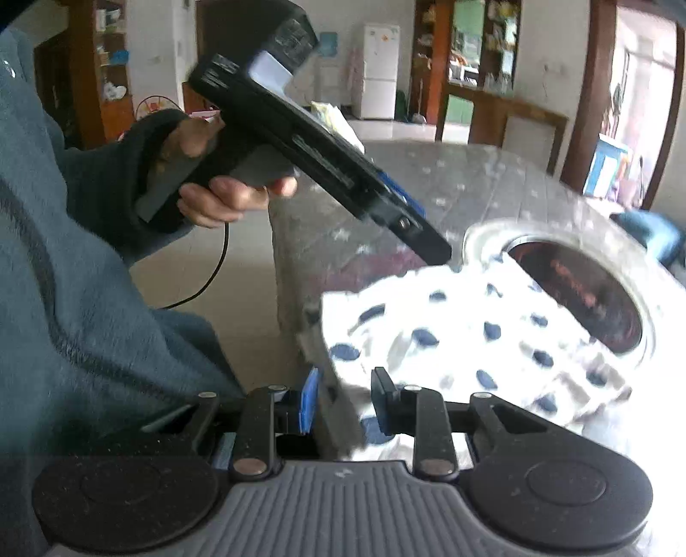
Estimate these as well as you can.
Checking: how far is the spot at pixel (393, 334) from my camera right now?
Approximately 213 mm
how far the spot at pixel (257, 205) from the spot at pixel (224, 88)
Approximately 90 mm
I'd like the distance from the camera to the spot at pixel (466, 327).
Approximately 234 mm
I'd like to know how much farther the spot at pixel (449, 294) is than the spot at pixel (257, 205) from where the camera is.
Approximately 39 mm
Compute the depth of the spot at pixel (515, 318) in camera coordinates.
Approximately 255 mm
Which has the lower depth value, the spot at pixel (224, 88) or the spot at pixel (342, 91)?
The spot at pixel (224, 88)
